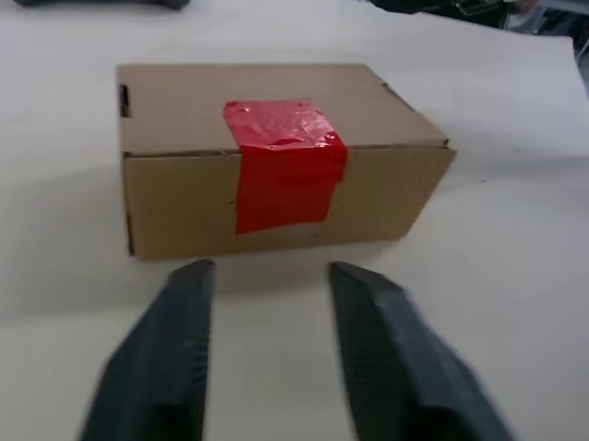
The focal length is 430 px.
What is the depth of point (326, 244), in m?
0.225
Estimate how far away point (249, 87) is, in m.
0.214
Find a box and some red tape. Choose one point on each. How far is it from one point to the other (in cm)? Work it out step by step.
Box: pixel (182, 159), depth ≈ 16.9 cm
Red tape: pixel (293, 151), depth ≈ 17.7 cm
Gap across the image ≈ 4.5 cm
Depth gap = 17.7 - 16.9 = 0.8 cm
Distance = √(gap across the image² + depth gap²) = √(4.5² + 0.8²) = 4.6 cm
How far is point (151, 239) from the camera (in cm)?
19.6
